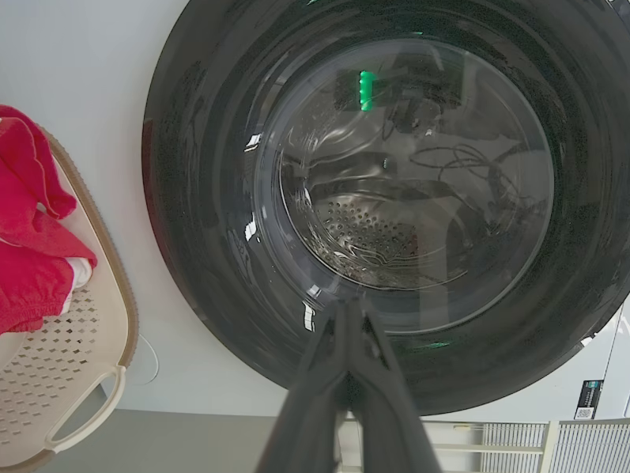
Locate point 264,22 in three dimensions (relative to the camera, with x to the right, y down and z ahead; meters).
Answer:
(-0.038, -0.162, 0.298)

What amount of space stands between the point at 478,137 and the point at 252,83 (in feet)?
0.661

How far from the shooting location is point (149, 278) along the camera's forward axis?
1.492 feet

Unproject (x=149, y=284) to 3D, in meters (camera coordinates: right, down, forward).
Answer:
(-0.186, 0.055, 0.459)

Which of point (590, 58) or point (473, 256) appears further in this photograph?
point (473, 256)

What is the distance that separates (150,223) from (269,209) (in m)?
0.113

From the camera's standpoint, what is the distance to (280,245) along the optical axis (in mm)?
421

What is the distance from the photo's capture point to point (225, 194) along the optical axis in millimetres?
368

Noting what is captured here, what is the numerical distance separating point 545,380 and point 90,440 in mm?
595

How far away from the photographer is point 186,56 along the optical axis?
1.035ft

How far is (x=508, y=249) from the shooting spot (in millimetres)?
356

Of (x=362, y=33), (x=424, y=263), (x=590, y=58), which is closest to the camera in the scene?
(x=590, y=58)

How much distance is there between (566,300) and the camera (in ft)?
1.080

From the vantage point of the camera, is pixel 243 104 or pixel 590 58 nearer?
pixel 590 58

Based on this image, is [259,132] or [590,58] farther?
[259,132]

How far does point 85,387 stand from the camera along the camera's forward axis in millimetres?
412

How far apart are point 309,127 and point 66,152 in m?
0.232

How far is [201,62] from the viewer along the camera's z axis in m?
0.315

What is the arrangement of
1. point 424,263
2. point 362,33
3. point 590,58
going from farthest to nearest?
point 424,263 → point 362,33 → point 590,58

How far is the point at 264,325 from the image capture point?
41.3cm

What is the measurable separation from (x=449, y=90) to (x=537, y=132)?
3.30 inches

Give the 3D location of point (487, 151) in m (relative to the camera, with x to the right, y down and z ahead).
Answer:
(0.157, -0.077, 0.338)

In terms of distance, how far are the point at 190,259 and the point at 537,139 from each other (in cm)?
33.8
